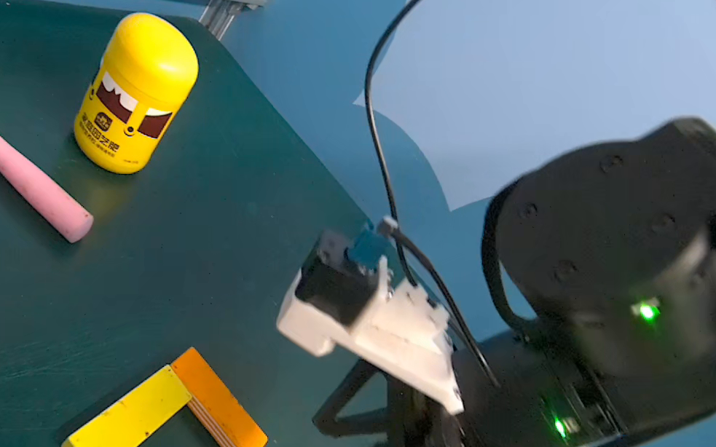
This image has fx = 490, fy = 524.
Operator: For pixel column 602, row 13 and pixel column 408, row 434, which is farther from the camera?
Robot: Pixel column 602, row 13 lies farther out.
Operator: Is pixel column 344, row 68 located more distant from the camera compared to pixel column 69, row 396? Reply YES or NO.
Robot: YES.
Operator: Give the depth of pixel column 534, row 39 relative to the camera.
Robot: Roughly 64.6 cm.
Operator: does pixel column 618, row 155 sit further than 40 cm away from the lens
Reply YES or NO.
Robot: NO.
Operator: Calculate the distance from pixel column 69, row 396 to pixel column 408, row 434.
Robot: About 19.6 cm apart.
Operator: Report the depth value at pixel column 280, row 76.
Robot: About 74.2 cm from the camera.
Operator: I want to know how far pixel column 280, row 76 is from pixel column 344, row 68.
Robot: Around 10.2 cm.
